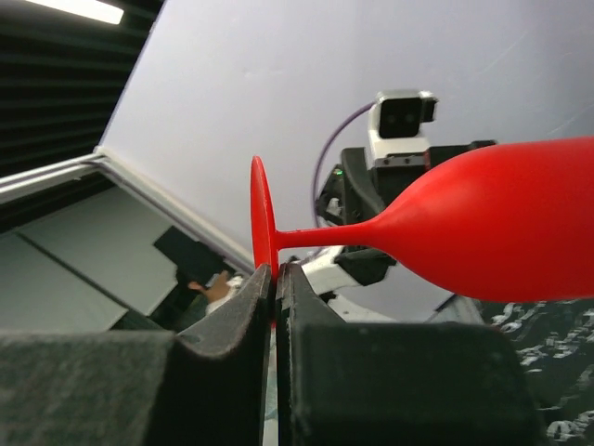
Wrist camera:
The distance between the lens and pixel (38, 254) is 342 centimeters.
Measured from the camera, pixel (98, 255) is 374 centimeters away.
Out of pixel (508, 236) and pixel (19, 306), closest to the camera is pixel (508, 236).
